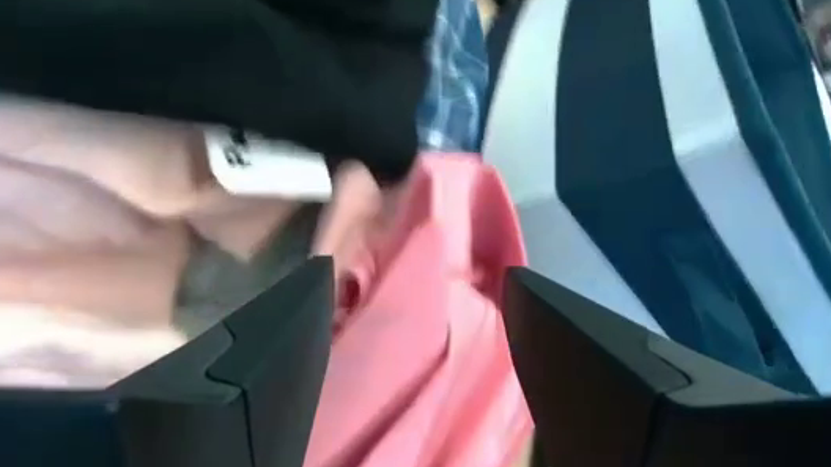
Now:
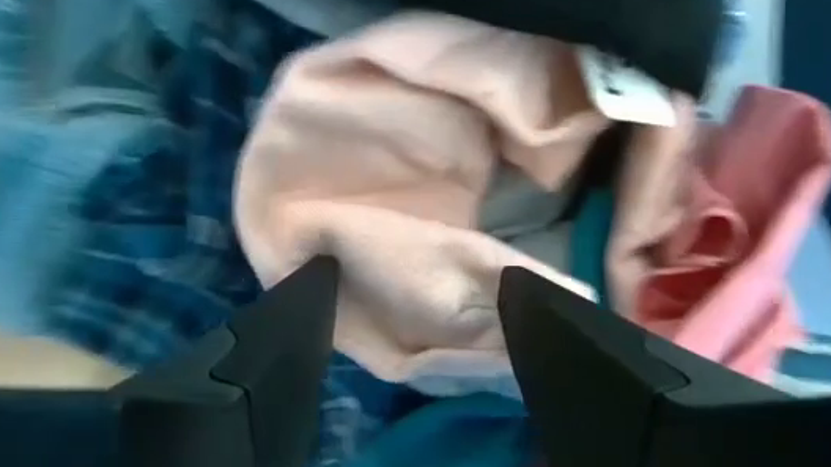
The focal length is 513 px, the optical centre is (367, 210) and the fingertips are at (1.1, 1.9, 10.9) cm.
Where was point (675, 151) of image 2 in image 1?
[352, 215]
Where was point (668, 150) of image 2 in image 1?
[342, 214]
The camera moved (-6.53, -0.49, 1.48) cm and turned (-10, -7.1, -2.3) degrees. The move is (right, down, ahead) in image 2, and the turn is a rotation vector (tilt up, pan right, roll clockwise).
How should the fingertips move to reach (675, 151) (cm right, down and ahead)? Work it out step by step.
Same point in image 1: (352, 215)
Lens distortion: small
With the camera's turn undone = (352, 215) rotated by (10, 7.1, 2.3) degrees = (418, 125)
Shift in x = 418 - 675 = -257 px
Pixels from centre = 418 - 367 = 51 px
Depth = (focal length * move right - pixels from centre * move ahead) / shift = (513 * (-6.53) - 51 * 1.48) / (-257) = (-3349.89 - 75.48) / (-257) = -3425.37 / (-257) = 13.3 cm
Right of the camera = (x - centre x) * depth / focal length = (675 - 367) * 13.3 / 513 = 8.0 cm
Down from the camera = (y - centre y) * depth / focal length = (151 - 210) * 13.3 / 513 = -1.5 cm
Offset = (right, down, depth) - fingertips = (8.0, -1.5, 13.3) - (1.1, 1.9, 10.9) = (6.9, -3.4, 2.4) cm
Would the fingertips close on that exact spot? no
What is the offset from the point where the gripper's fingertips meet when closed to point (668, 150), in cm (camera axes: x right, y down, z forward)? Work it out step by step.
Same point in image 1: (342, 214)
Lens distortion: small
With the camera's turn undone = (342, 214) rotated by (10, 7.1, 2.3) degrees = (408, 124)
Shift in x = 408 - 668 = -260 px
Pixels from centre = 408 - 367 = 41 px
Depth = (focal length * move right - pixels from centre * move ahead) / shift = (513 * (-6.53) - 41 * 1.48) / (-260) = (-3349.89 - 60.68) / (-260) = -3410.57 / (-260) = 13.1 cm
Right of the camera = (x - centre x) * depth / focal length = (668 - 367) * 13.1 / 513 = 7.7 cm
Down from the camera = (y - centre y) * depth / focal length = (150 - 210) * 13.1 / 513 = -1.5 cm
Offset = (right, down, depth) - fingertips = (7.7, -1.5, 13.1) - (1.1, 1.9, 10.9) = (6.6, -3.4, 2.2) cm
Would the fingertips close on that exact spot? no
